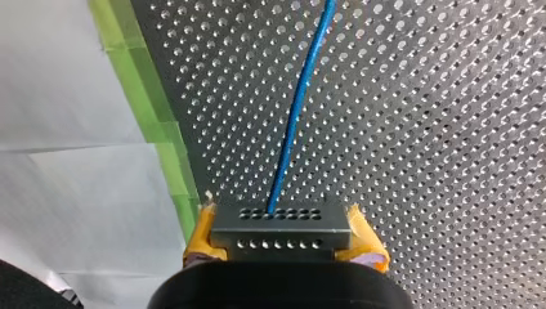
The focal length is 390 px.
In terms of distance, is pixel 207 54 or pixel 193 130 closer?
pixel 207 54

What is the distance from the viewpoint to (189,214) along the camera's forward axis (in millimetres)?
551

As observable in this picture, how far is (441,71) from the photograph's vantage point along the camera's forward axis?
0.41 meters

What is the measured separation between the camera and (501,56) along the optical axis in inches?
15.49

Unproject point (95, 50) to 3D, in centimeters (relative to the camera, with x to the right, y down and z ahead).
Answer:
(-20.8, -13.3, 45.2)

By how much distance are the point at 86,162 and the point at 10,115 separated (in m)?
0.12

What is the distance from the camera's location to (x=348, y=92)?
1.432ft

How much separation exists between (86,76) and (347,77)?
0.31 metres

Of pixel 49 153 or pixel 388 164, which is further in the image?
pixel 49 153

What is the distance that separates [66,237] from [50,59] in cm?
30.5

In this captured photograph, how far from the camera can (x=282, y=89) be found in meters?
0.44

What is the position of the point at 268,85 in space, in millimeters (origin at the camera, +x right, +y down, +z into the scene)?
(-7, -91, 442)

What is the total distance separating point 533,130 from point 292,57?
275mm

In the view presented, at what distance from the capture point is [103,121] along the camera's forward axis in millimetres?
498

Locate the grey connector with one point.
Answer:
[281,218]

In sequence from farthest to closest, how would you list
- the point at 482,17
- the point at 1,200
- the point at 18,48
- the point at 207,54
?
the point at 1,200, the point at 18,48, the point at 207,54, the point at 482,17

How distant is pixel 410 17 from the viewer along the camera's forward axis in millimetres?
388

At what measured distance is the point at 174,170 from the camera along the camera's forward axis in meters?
0.52
